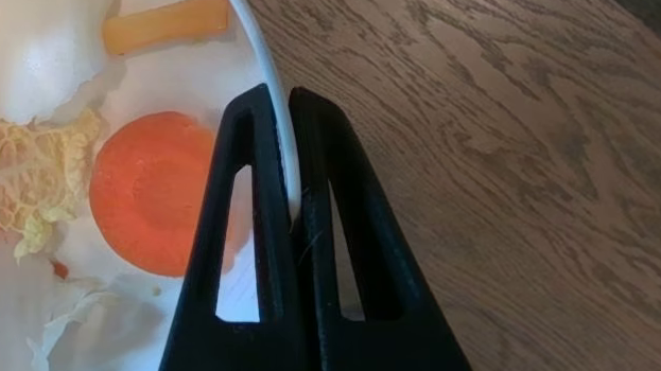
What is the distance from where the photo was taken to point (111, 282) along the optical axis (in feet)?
0.50

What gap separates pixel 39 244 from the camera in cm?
14.4

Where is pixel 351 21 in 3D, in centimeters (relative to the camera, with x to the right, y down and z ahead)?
(1.9, -16.4, 68.3)

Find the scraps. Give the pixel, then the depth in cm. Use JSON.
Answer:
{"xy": [45, 141], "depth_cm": 13.7}

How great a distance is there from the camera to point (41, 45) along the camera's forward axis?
0.13m

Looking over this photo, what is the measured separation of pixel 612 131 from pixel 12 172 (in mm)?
678

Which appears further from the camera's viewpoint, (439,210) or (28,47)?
(439,210)

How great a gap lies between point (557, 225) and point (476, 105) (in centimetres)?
15.3

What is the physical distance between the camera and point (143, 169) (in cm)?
13.9

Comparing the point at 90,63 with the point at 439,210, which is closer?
the point at 90,63

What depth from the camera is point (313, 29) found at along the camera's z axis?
0.68m

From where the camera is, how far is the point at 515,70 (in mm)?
700

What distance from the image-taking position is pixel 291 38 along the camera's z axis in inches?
27.01

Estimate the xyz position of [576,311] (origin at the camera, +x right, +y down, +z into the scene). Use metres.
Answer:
(0.254, 0.130, 0.776)

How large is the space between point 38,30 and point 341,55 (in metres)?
0.58

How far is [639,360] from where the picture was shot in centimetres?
79.3

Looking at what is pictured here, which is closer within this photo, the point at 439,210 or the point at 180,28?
the point at 180,28

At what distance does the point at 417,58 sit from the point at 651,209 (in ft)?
0.92
